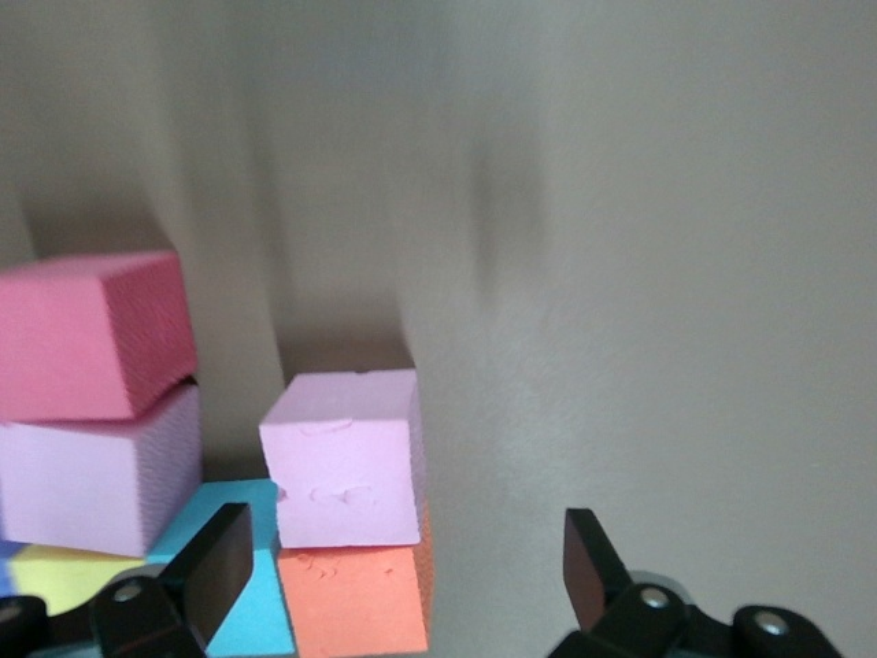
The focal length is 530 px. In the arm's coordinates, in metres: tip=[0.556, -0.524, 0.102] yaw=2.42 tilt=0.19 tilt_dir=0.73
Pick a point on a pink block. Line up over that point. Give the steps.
Pink block: at (96, 328)
Where the gripper would land: (423, 429)
Offset right in the picture ≈ -0.123 m
Offset up in the picture ≈ 0.055 m
Picture right, in the arm's axes = (cos(yaw), sin(yaw)) = (cos(2.42), sin(2.42)) = (-0.751, 0.661)
Picture up, in the arm's axes = (-sin(yaw), cos(yaw)) = (-0.661, -0.751)
Move = offset right × picture right + offset up × picture up = -0.123 × (-0.751, 0.661) + 0.055 × (-0.661, -0.751) = (0.056, -0.123) m
Target = tip + move = (0.556, -0.524) + (0.056, -0.123) = (0.612, -0.647) m
Length of the move = √(0.056² + (-0.123)²) = 0.135 m
Lined up to begin with (within 0.02 m)? 0.135 ≥ 0.02, so no
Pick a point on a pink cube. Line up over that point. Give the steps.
Pink cube: at (343, 444)
Where the gripper would land: (423, 429)
Offset right in the picture ≈ -0.030 m
Offset up in the picture ≈ 0.005 m, ignoring height (the point only appears below the landing spot because of the viewpoint)
Picture right, in the arm's axes = (cos(yaw), sin(yaw)) = (cos(2.42), sin(2.42)) = (-0.751, 0.661)
Picture up, in the arm's axes = (-sin(yaw), cos(yaw)) = (-0.661, -0.751)
Move = offset right × picture right + offset up × picture up = -0.030 × (-0.751, 0.661) + 0.005 × (-0.661, -0.751) = (0.019, -0.024) m
Target = tip + move = (0.556, -0.524) + (0.019, -0.024) = (0.575, -0.548) m
Length of the move = √(0.019² + (-0.024)²) = 0.031 m
Lined up to begin with (within 0.02 m)? 0.031 ≥ 0.02, so no
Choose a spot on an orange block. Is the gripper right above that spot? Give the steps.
Orange block: at (358, 599)
Where the gripper would land: (423, 429)
Offset right in the picture ≈ -0.029 m
Offset up in the picture ≈ -0.070 m
Picture right, in the arm's axes = (cos(yaw), sin(yaw)) = (cos(2.42), sin(2.42)) = (-0.751, 0.661)
Picture up, in the arm's axes = (-sin(yaw), cos(yaw)) = (-0.661, -0.751)
Move = offset right × picture right + offset up × picture up = -0.029 × (-0.751, 0.661) + (-0.070) × (-0.661, -0.751) = (0.068, 0.033) m
Target = tip + move = (0.556, -0.524) + (0.068, 0.033) = (0.624, -0.491) m
Length of the move = √(0.068² + 0.033²) = 0.076 m
Lined up (within 0.02 m)? 0.076 ≥ 0.02, so no
